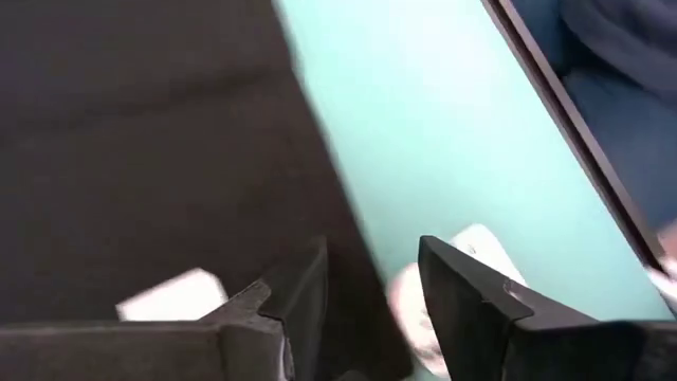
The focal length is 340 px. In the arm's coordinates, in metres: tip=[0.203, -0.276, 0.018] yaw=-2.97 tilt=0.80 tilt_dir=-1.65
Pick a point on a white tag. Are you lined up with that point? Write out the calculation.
White tag: pixel (172, 305)
Spot straight below the gripper: (356, 266)
Offset right in the picture ≈ -0.062 m
Offset up in the picture ≈ -0.016 m
Picture right, in the arm's axes = (cos(yaw), sin(yaw)) = (cos(-2.97), sin(-2.97)) = (-0.985, -0.171)
Picture up, in the arm's axes = (-sin(yaw), cos(yaw)) = (0.171, -0.985)
Move = offset right × picture right + offset up × picture up = -0.062 × (-0.985, -0.171) + (-0.016) × (0.171, -0.985) = (0.058, 0.026) m
Goal = tip + move = (0.203, -0.276) + (0.058, 0.026) = (0.261, -0.250) m
Distance to move = √(0.058² + 0.026²) = 0.064 m
Lined up (within 0.02 m)? 0.064 ≥ 0.02, so no
